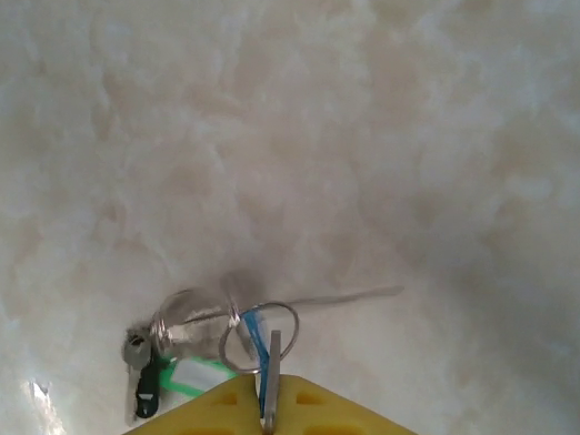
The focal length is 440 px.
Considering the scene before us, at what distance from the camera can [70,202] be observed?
0.889ft

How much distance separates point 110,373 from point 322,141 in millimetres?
191

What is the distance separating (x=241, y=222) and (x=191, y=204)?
34 mm

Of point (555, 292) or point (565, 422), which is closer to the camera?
point (565, 422)

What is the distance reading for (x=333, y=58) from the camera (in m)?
0.305

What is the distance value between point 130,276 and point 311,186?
124 millimetres

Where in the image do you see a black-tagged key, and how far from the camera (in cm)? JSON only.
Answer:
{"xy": [146, 385], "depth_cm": 22.8}

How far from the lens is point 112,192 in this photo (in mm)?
274

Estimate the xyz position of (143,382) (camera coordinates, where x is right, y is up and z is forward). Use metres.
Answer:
(-0.079, -0.089, 0.228)

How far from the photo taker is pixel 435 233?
269 millimetres

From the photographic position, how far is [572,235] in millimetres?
270

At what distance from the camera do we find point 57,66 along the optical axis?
0.300 metres

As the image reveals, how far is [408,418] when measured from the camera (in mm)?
240

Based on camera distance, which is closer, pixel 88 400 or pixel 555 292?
pixel 88 400

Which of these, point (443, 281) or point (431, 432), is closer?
point (431, 432)

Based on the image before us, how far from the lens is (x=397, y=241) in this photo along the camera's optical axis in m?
0.268

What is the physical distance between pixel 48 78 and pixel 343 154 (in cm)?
21.0

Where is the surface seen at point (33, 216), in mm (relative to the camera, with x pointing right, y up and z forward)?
(-162, 0, 268)
